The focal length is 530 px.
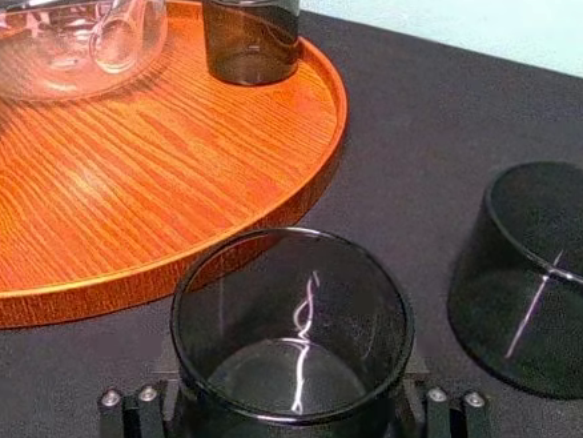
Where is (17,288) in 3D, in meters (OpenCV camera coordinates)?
(-0.114, 0.029, 0.214)

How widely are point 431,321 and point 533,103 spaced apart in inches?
8.30

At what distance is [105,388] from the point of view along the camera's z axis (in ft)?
0.614

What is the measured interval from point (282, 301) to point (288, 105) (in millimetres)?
178

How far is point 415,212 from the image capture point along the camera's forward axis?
26.5 centimetres

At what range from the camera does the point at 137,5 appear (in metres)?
0.281

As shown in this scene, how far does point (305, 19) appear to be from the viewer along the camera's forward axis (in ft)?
1.522

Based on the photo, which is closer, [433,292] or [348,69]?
[433,292]

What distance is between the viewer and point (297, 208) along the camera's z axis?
0.254m

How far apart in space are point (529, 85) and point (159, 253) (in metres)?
0.288

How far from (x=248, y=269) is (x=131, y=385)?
0.198 feet

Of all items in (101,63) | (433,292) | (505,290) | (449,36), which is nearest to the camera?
(505,290)

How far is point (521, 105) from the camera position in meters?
0.349

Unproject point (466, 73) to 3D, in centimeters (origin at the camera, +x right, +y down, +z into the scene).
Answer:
(12.8, -10.7, 38.5)

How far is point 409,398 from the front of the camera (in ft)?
0.519

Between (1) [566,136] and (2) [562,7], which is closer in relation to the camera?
(1) [566,136]

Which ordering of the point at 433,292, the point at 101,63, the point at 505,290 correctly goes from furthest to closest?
the point at 101,63
the point at 433,292
the point at 505,290

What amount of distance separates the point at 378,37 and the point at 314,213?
23.4 cm

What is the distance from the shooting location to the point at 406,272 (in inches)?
9.22

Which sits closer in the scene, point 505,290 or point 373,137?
point 505,290

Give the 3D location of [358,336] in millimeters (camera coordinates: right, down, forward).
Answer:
(23, 40, 185)

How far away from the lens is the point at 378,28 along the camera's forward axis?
44.8 cm

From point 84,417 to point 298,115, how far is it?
0.212m
